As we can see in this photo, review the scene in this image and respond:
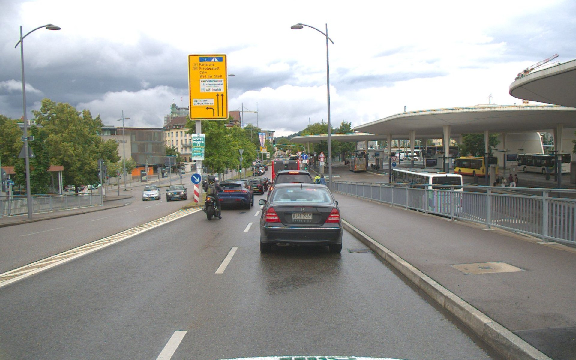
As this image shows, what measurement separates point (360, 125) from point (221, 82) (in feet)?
113

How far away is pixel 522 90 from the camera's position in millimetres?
22235

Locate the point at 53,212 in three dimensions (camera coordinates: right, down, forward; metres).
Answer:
(-14.41, 2.03, 29.22)

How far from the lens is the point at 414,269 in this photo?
7.41 metres

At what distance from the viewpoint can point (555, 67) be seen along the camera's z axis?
1765cm

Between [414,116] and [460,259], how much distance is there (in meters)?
33.5

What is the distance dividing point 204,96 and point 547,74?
1830 centimetres

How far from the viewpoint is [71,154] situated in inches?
2118

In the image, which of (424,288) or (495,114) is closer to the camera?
(424,288)

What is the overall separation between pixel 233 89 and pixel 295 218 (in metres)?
21.5

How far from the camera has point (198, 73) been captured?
94.7 ft

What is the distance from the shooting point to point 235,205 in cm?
2364

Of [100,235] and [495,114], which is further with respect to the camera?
[495,114]

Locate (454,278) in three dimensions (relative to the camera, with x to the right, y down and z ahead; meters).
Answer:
(2.18, 1.31, 6.53)

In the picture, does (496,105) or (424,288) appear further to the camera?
(496,105)

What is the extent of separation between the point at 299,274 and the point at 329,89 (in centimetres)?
1706

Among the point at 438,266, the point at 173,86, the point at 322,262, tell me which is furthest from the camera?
the point at 173,86

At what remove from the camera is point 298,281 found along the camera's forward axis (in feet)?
29.7

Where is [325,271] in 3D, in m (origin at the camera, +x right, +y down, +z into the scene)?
(0.54, 1.49, 8.04)

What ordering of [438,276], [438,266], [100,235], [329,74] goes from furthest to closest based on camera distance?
[329,74], [100,235], [438,266], [438,276]

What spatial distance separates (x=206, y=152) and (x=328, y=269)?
106 ft

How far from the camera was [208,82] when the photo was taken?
28.9m

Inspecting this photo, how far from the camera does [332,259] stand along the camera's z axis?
919cm
